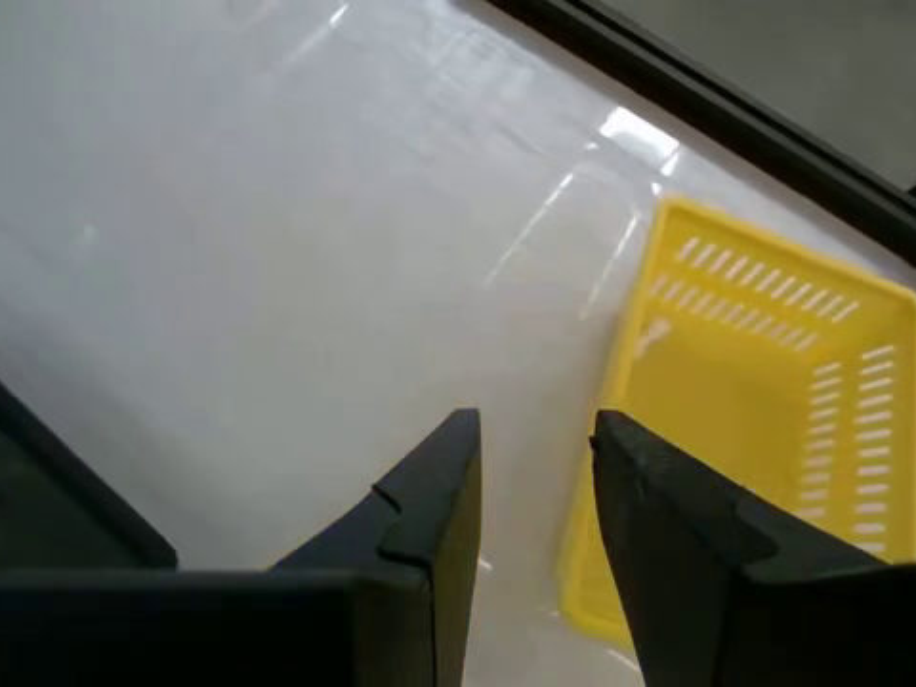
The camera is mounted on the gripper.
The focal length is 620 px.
- side offset the yellow basket near 770,369: 0.11 meters to the right
- end effector to the yellow basket near 770,369 axial: 0.16 meters
